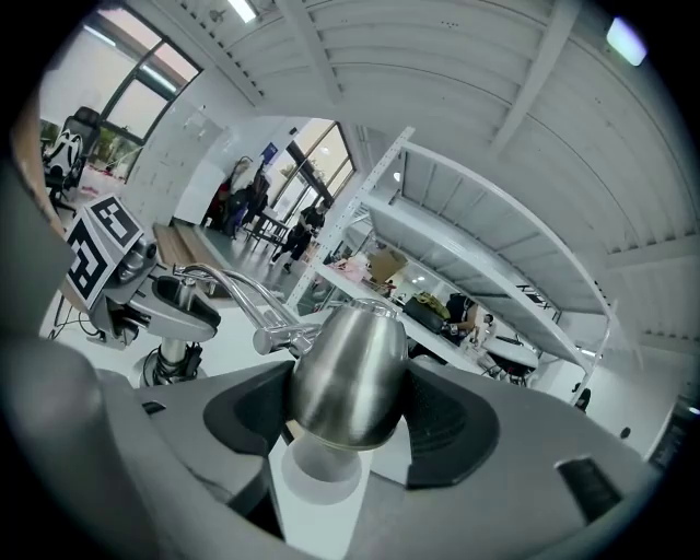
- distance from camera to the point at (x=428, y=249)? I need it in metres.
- about 0.915 metres
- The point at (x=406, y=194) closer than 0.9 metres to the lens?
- nope
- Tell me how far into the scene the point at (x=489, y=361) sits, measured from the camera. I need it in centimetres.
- about 65.6 centimetres
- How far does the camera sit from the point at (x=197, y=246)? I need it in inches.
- about 69.5 inches
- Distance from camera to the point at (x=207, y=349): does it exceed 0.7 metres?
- nope
